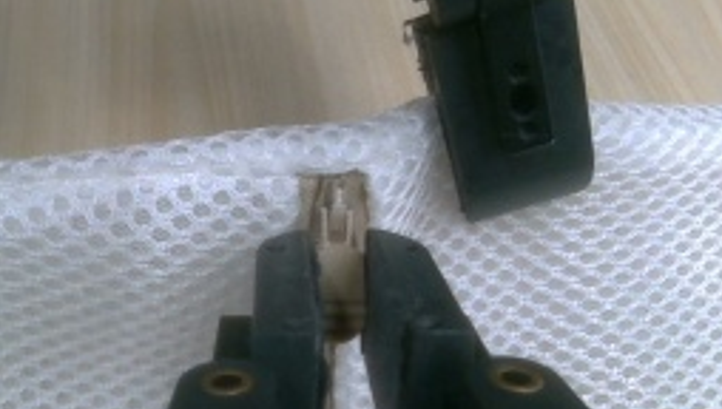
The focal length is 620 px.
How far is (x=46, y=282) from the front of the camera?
9.7 centimetres

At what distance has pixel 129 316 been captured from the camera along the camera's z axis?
0.331 feet

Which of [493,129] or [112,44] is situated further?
[112,44]

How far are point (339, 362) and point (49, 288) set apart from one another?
0.050 meters

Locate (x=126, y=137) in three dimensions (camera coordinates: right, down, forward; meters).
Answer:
(-0.060, -0.017, 0.152)

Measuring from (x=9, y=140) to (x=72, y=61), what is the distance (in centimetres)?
2.9

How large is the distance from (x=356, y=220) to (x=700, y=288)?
10.0cm

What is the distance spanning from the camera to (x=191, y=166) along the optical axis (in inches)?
3.91

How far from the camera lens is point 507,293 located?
14.7 cm

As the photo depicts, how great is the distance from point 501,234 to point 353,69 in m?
0.066

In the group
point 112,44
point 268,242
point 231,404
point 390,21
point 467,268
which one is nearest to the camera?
point 231,404

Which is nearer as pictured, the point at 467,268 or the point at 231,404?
the point at 231,404

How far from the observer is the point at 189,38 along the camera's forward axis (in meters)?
0.172

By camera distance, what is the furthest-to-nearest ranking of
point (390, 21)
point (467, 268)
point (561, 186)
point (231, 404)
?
point (390, 21) → point (467, 268) → point (561, 186) → point (231, 404)

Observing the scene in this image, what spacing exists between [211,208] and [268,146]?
0.047 feet

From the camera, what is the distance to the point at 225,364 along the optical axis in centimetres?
7.0

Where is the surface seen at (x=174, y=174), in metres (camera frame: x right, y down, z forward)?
(-0.030, -0.005, 0.098)

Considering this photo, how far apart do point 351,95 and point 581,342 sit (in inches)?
3.41

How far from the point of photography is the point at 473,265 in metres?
0.145

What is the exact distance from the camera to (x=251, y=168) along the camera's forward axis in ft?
0.338

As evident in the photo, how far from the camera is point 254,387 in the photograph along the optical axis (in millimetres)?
66

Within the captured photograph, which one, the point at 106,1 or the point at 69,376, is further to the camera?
the point at 106,1

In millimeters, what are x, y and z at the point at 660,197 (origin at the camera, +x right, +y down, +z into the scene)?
(70, -1, 155)
